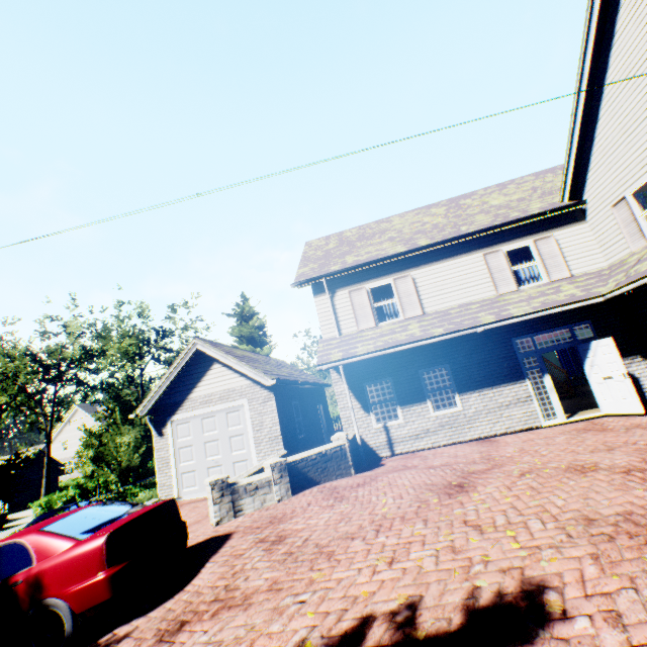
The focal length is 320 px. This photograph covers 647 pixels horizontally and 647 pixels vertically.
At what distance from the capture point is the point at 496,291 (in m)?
11.3

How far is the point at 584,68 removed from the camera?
923 cm

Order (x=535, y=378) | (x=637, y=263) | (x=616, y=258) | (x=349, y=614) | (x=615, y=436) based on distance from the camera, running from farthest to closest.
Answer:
(x=535, y=378)
(x=616, y=258)
(x=637, y=263)
(x=615, y=436)
(x=349, y=614)

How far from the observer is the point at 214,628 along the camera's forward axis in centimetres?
332

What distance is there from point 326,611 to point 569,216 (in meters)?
13.7

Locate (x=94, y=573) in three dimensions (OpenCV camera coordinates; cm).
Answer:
(-289, 316, 409)

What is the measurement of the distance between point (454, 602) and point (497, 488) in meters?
3.05

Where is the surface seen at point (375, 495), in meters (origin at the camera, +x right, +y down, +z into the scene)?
(1.01, 3.35, 6.28)

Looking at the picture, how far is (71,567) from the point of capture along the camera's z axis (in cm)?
412

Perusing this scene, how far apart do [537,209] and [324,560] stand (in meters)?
13.0

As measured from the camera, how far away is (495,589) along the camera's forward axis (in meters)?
2.92

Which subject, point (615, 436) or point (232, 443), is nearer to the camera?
point (615, 436)

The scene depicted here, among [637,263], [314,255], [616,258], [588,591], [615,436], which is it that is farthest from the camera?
[314,255]

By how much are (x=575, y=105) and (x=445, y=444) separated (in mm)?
11293

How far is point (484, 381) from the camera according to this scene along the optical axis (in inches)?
432

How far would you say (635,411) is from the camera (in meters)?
9.20

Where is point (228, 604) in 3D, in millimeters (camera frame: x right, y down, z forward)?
(-1085, 3220, 3713)

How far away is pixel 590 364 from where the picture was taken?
10.2m

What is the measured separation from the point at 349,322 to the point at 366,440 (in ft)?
14.0

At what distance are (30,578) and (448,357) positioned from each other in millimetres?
11063

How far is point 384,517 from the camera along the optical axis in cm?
515

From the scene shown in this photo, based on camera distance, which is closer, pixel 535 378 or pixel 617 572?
pixel 617 572

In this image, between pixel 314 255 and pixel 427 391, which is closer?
pixel 427 391
